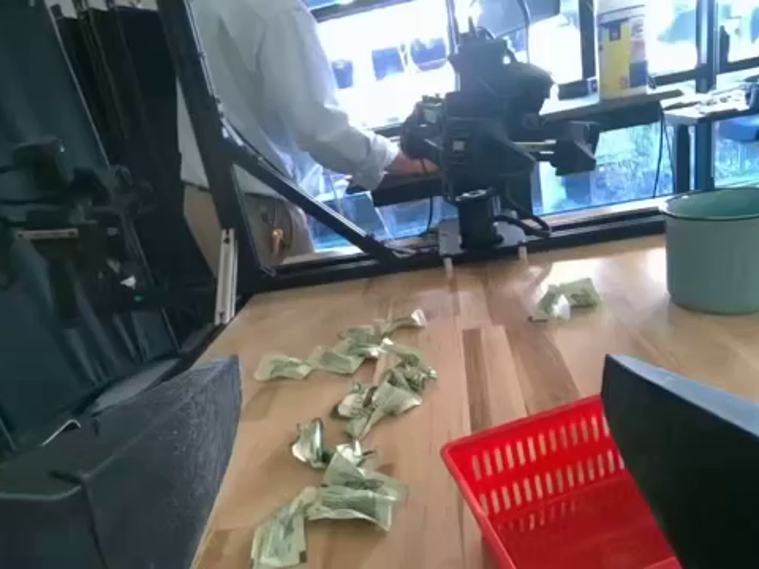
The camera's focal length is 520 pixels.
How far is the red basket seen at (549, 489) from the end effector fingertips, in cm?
Roughly 24.5 cm.
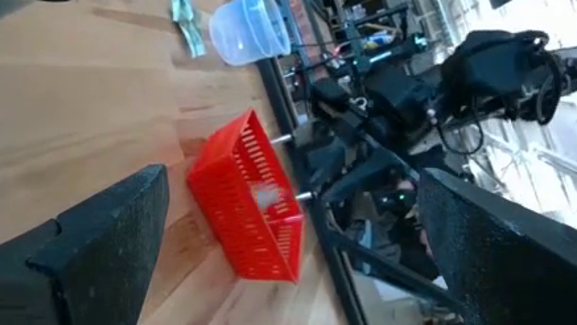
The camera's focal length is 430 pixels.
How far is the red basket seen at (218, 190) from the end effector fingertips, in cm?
Roughly 28.4 cm.
